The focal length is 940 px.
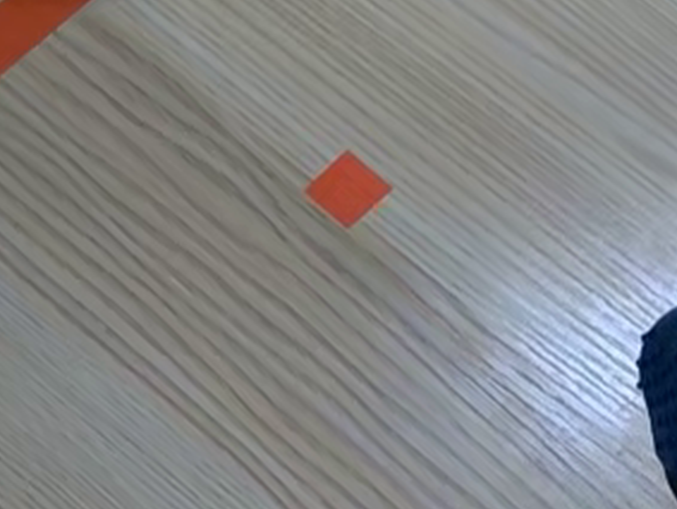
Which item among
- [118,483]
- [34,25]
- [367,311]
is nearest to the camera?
[118,483]

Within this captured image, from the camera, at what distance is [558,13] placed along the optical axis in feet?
1.081

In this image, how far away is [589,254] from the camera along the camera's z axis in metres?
0.298

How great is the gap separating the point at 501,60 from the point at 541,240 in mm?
66

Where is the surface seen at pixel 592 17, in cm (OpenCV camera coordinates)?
(8.9, -8.3, 33.0)

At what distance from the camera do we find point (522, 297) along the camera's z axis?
0.957 feet

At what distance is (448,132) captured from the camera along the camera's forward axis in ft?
1.018

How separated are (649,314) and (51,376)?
183 millimetres

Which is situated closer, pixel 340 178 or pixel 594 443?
pixel 594 443

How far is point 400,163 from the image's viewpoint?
0.305m

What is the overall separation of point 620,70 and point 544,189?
5.5 centimetres

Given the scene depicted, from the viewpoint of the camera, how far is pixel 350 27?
0.322 m

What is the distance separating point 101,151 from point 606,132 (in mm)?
165

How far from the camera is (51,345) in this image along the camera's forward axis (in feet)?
0.908

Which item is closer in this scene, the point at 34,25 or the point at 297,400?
the point at 297,400

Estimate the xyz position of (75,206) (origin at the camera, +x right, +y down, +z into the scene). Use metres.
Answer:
(-0.080, -0.014, 0.292)

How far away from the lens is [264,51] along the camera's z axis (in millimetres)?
316

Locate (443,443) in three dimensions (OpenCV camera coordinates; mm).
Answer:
(31, 56, 274)

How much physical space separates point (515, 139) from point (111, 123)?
0.429 feet

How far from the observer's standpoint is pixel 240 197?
0.976 ft

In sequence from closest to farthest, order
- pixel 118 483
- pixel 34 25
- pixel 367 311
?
pixel 118 483 → pixel 367 311 → pixel 34 25

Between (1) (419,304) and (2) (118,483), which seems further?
(1) (419,304)

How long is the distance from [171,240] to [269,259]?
30 millimetres
